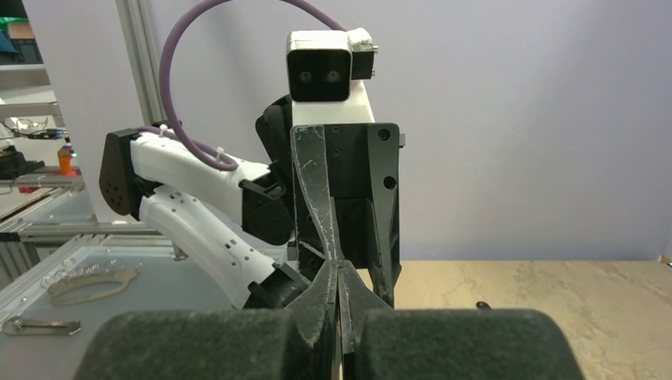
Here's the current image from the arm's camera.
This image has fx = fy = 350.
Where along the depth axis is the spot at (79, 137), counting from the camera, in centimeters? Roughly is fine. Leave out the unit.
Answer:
84
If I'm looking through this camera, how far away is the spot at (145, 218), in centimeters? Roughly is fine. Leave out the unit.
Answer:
48
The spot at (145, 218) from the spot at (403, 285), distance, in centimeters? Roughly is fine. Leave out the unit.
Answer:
46
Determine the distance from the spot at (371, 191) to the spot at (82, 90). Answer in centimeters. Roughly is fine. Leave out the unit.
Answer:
84
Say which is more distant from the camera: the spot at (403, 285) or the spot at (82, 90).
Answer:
spot at (82, 90)
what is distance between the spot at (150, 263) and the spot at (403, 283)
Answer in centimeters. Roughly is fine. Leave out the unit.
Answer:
53
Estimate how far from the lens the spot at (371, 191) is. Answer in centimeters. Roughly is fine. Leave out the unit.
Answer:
22
